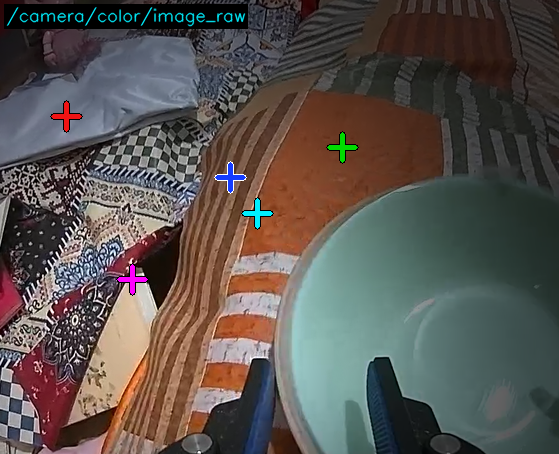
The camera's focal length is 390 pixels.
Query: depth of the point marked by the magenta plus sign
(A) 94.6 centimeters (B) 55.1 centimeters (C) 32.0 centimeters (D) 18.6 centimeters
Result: (C) 32.0 centimeters
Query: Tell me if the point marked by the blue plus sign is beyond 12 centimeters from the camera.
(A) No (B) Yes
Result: (B) Yes
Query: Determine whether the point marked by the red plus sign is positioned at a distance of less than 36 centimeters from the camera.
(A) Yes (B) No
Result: (B) No
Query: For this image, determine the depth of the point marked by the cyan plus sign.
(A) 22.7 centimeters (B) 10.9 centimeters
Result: (A) 22.7 centimeters
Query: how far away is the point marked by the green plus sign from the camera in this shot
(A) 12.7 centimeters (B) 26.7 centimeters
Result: (B) 26.7 centimeters
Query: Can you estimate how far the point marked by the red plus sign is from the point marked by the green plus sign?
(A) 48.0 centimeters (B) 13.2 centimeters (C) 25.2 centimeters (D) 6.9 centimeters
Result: (A) 48.0 centimeters
